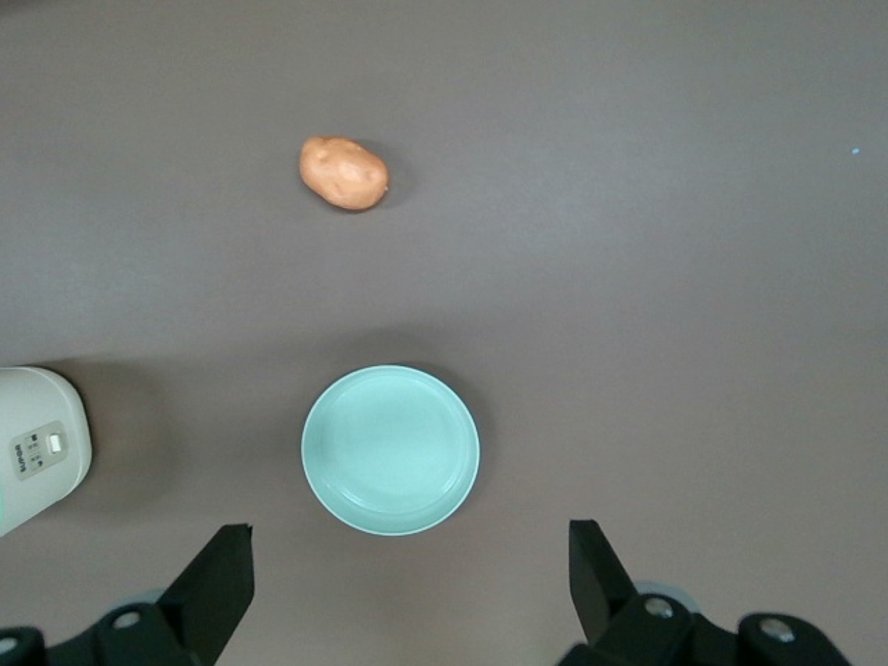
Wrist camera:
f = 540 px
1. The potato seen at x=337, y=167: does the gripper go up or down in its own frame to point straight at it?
Go up.
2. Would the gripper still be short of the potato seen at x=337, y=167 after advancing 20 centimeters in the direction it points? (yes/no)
Yes
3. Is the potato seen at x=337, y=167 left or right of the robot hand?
Hmm, left.
